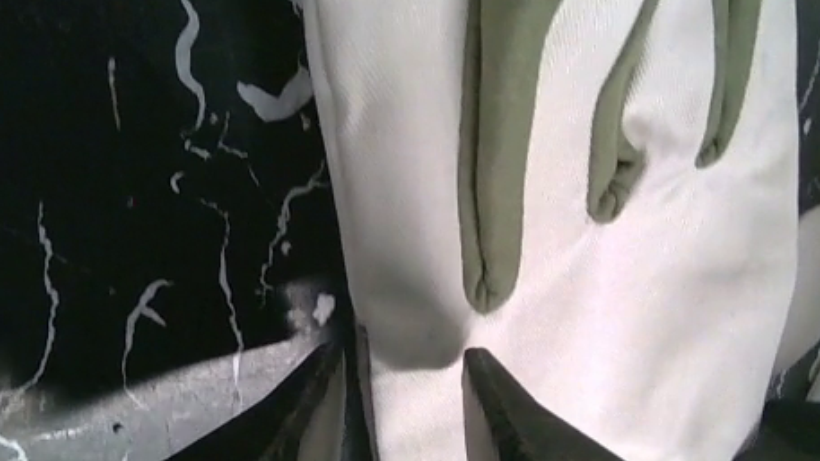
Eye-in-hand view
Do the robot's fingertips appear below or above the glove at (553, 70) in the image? below
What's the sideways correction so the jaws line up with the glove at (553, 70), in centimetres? 3.0 to the right
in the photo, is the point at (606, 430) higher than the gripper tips no
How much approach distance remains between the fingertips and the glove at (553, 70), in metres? 0.040
